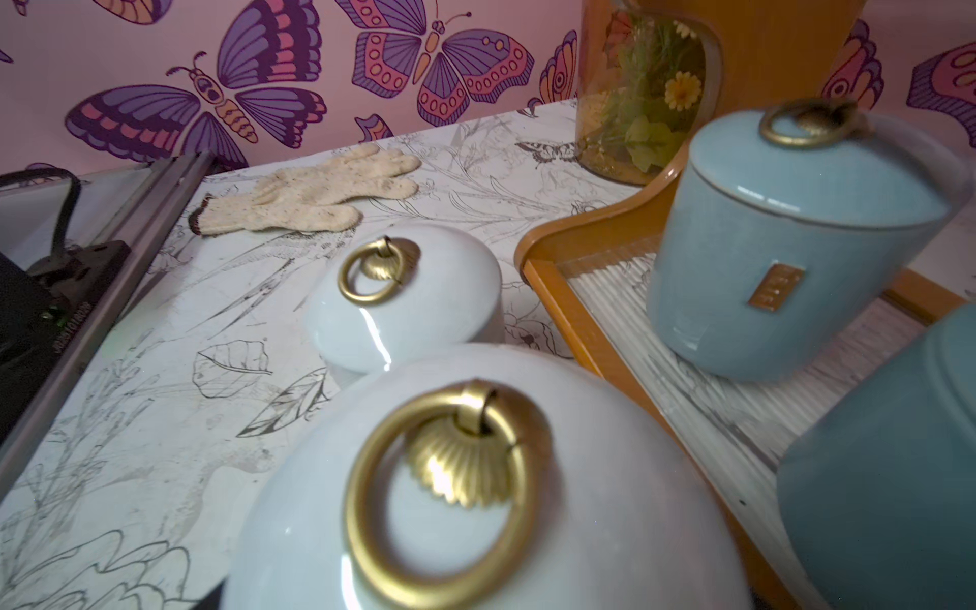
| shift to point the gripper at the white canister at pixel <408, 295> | Left 1.0 inches and up 1.5 inches. |
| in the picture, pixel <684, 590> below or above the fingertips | Below. |
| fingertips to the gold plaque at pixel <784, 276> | 4.9 inches. |
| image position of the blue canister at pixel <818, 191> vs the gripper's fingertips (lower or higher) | Higher. |
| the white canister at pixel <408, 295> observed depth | 4.4 inches. |
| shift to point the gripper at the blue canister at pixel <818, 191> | Right 4.2 inches and up 2.7 inches. |
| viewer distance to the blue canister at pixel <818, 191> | 4.2 inches. |
